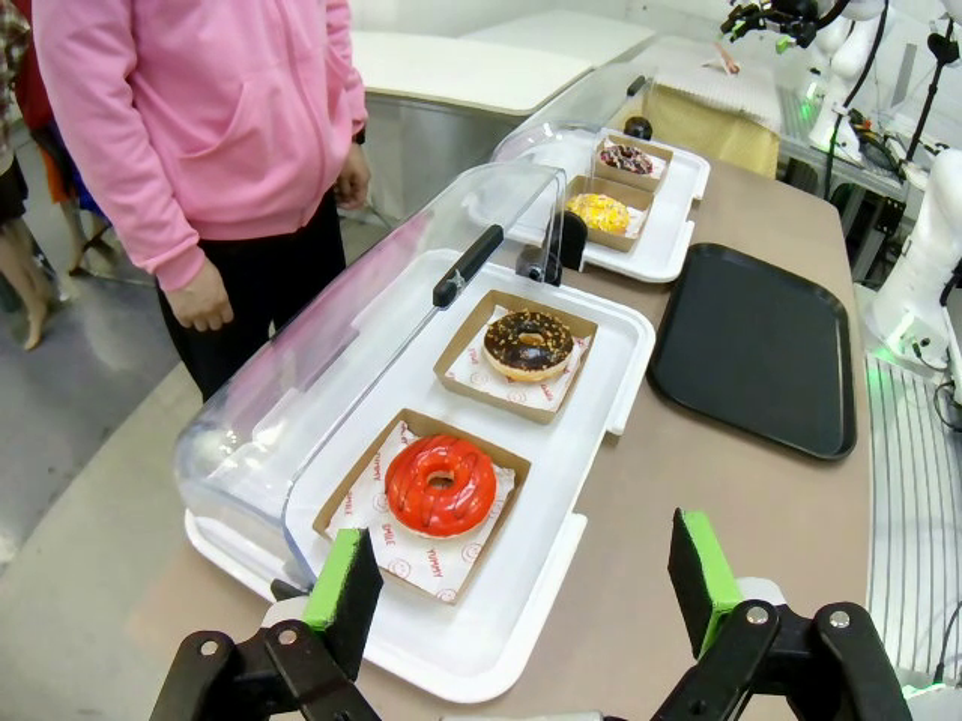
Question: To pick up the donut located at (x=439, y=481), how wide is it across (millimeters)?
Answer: 91 millimeters

